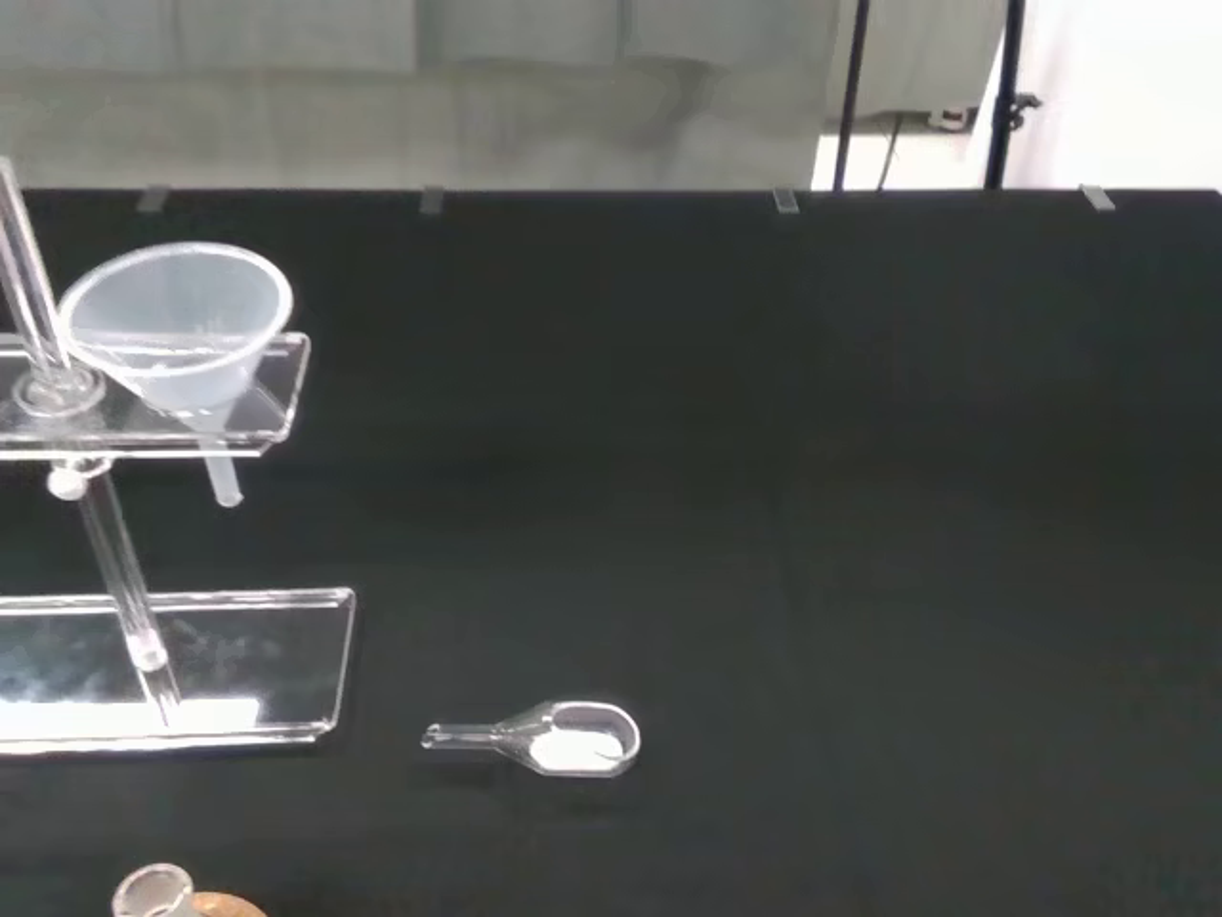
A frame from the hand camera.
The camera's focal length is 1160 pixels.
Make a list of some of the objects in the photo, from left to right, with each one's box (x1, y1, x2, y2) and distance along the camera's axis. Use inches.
- clear acrylic funnel stand: [0, 159, 355, 755]; 24.0 in
- clear plastic funnel: [59, 243, 292, 506]; 20.2 in
- clear glass scoop: [422, 701, 642, 778]; 22.7 in

